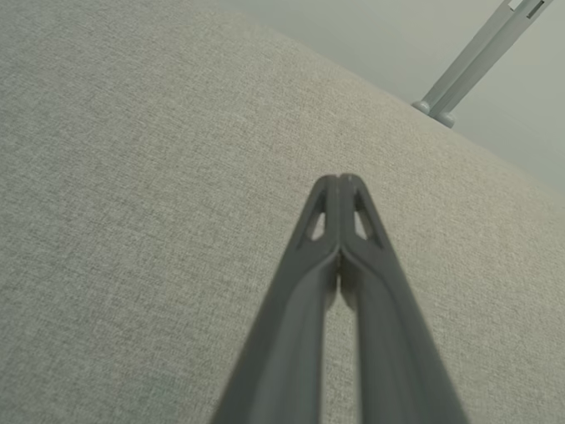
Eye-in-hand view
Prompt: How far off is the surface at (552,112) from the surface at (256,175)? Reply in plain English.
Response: The distance separating the surface at (256,175) and the surface at (552,112) is roughly 71.1 cm.

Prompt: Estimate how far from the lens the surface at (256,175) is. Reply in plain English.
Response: The camera is separated from the surface at (256,175) by 24.6 cm.

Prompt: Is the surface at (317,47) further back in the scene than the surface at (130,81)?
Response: Yes.

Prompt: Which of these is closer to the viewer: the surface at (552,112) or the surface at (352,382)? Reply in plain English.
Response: Looking at the surface at (552,112) and the surface at (352,382), what sits nearer the lens is the surface at (352,382).

